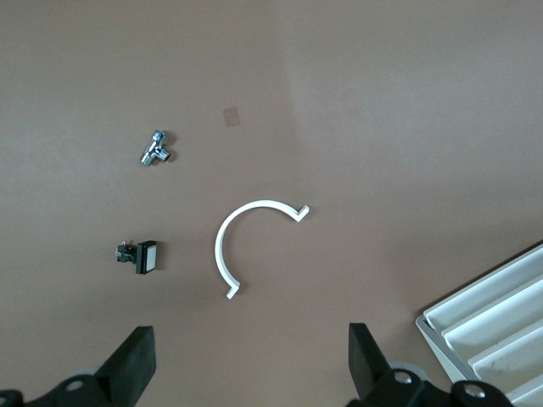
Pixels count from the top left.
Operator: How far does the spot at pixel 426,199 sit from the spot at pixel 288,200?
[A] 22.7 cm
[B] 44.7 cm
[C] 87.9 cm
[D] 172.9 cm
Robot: [A]
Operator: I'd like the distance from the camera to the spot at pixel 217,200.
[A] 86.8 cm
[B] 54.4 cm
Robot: [B]
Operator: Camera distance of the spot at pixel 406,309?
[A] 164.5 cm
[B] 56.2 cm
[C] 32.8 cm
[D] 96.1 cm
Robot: [B]
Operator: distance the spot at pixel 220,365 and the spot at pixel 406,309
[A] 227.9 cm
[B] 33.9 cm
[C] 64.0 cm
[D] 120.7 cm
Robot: [B]
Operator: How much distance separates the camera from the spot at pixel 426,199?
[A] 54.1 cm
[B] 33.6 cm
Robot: [A]
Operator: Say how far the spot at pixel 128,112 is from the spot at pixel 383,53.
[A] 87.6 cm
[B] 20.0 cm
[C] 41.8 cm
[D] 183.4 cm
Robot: [C]
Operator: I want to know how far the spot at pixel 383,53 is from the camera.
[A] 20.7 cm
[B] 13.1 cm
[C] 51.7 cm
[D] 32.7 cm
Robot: [C]
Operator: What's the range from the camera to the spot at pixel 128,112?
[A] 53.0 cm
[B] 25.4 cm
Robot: [A]
